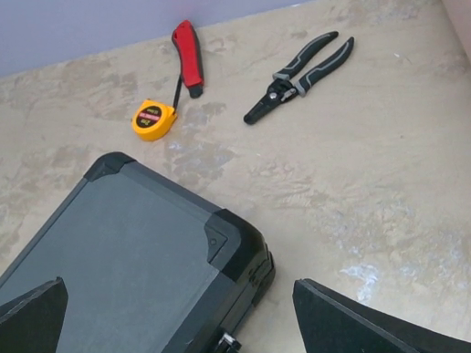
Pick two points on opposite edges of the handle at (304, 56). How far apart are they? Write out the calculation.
Physical span ≈ 9.8 cm
Opposite edges: (280, 79), (332, 31)
Span in pixels = √((332 - 280)² + (79 - 31)²) = 71 px
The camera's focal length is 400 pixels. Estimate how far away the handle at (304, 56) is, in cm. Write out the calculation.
Distance = focal length · physical span / span in pixels = 400 · 9.8 / 71 = 55.2 cm
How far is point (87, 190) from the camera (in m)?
0.417
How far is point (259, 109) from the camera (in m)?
0.507
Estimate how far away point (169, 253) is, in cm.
34.3
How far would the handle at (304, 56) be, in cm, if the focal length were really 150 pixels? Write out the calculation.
Distance = focal length · physical span / span in pixels = 150 · 9.8 / 71 = 20.7 cm
